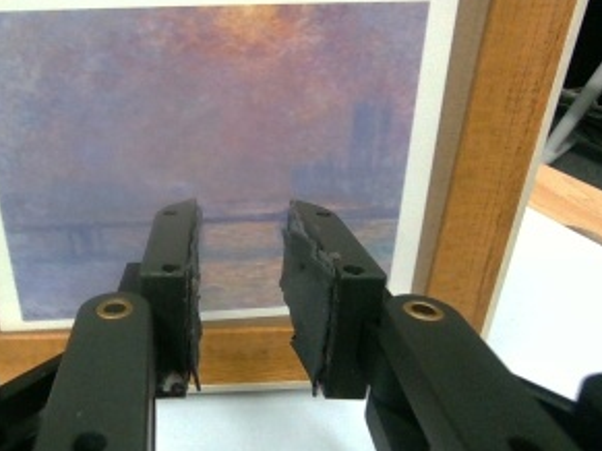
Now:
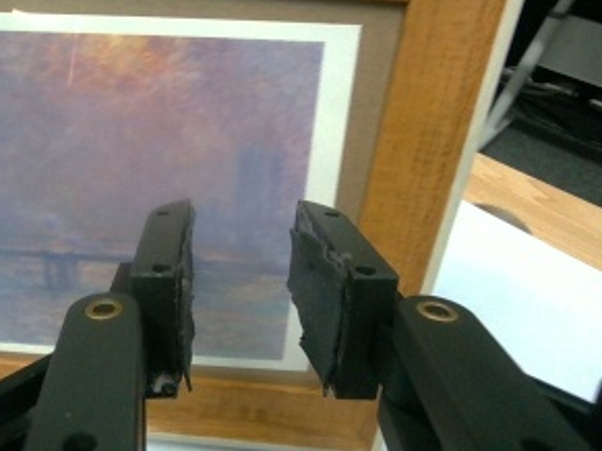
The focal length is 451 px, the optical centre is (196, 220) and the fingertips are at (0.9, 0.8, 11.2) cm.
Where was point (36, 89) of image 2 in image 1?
[171, 61]
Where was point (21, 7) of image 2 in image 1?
out of view
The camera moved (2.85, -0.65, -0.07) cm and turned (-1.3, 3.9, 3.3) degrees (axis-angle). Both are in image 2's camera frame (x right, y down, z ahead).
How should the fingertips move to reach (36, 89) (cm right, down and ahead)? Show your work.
Match in image 1: (171, 61)
Lens distortion: small
Corrected for the turn = (171, 61) rotated by (1.3, -3.9, -3.3) degrees = (130, 51)
Shift in x = 130 - 36 = 94 px
Pixels from centre = 130 - 196 = -66 px
Depth = (focal length × move right - pixels from centre × move ahead) / shift = (451 × 2.85 - (-66) × (-0.07)) / 94 = (1285.35 - 4.62) / 94 = 1280.73 / 94 = 13.6 cm
Right of the camera = (x - centre x) × depth / focal length = (36 - 196) × 13.6 / 451 = -4.8 cm
Down from the camera = (y - centre y) × depth / focal length = (89 - 220) × 13.6 / 451 = -4.0 cm
Offset = (right, down, depth) - fingertips = (-4.8, -4.0, 13.6) - (0.9, 0.8, 11.2) = (-5.7, -4.8, 2.4) cm
If I closed now, would that point be between the fingertips? no
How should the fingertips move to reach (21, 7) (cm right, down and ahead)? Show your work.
Match in image 1: out of view, so can't triangulate
Depth by eye ≈ 13.6 cm
Right of the camera = (x - centre x) × depth / focal length = (21 - 196) × 13.6 / 451 = -5.3 cm
Down from the camera = (y - centre y) × depth / focal length = (7 - 220) × 13.6 / 451 = -6.4 cm
Offset = (right, down, depth) - fingertips = (-5.3, -6.4, 13.6) - (0.9, 0.8, 11.2) = (-6.2, -7.2, 2.4) cm
If I closed now, would that point be between the fingertips? no
